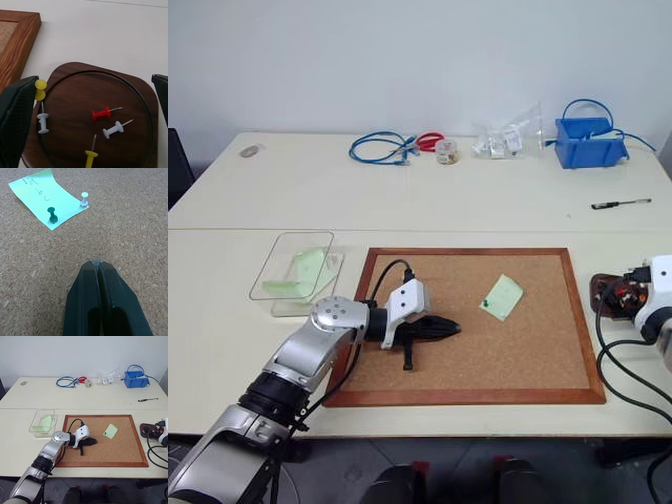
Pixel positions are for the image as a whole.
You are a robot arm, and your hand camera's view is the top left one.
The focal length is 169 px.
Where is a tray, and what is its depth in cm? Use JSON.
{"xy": [72, 80], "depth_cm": 14.3}
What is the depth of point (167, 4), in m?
0.240
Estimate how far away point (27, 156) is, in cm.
10.7
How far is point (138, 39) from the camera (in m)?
0.191
